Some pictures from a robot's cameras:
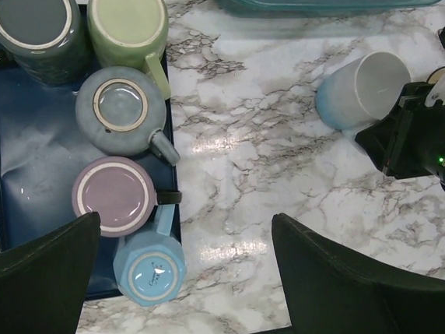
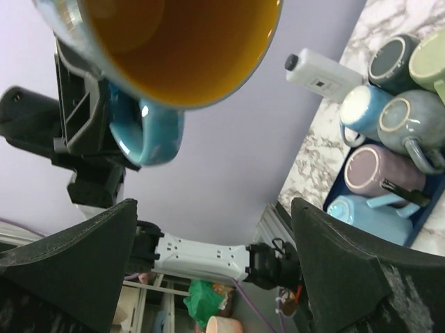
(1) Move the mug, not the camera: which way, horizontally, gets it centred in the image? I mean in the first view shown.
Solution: Right.
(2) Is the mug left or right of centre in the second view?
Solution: Right.
